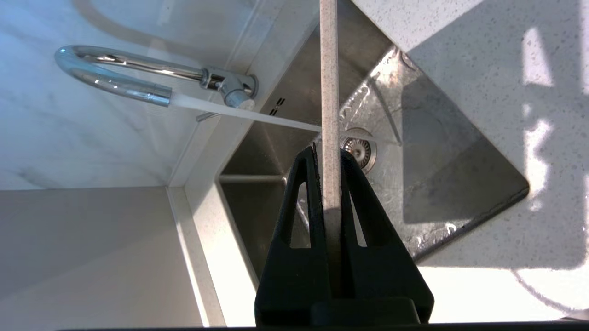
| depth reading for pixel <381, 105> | 64.7 cm |
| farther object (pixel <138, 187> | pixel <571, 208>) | pixel <138, 187> |
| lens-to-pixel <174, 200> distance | 88.1 cm |
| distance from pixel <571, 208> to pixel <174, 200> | 86.7 cm |
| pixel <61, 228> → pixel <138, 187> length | 18.9 cm |
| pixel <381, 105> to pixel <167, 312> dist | 69.3 cm |
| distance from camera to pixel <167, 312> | 71.2 cm |
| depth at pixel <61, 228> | 70.5 cm |
